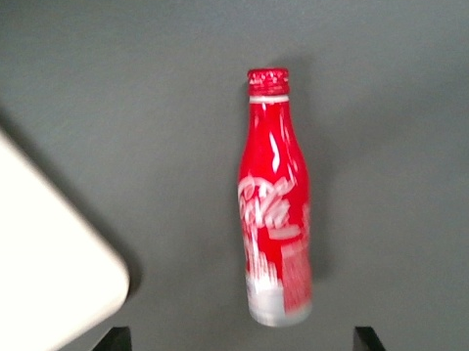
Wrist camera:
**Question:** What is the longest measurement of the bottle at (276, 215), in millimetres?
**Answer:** 188 millimetres

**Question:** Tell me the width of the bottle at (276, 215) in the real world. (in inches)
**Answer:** 2.0 inches

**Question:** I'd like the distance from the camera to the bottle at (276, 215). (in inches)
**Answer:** 10.2 inches

